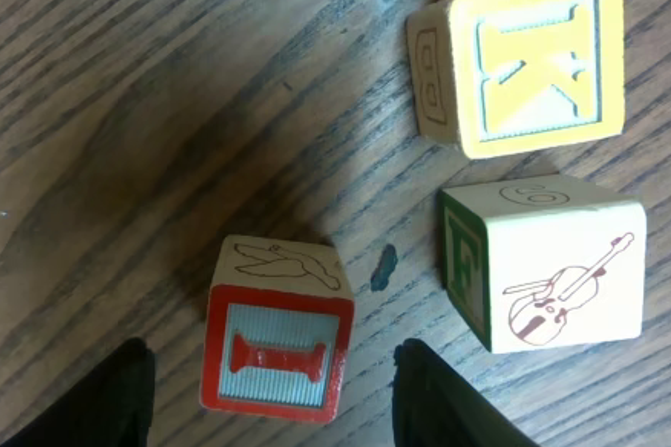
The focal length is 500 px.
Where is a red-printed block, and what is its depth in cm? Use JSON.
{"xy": [281, 309], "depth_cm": 10.0}
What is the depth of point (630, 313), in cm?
9.9
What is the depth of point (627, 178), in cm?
12.3
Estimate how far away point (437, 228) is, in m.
0.127
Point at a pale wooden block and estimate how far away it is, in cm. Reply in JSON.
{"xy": [546, 233], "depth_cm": 9.6}
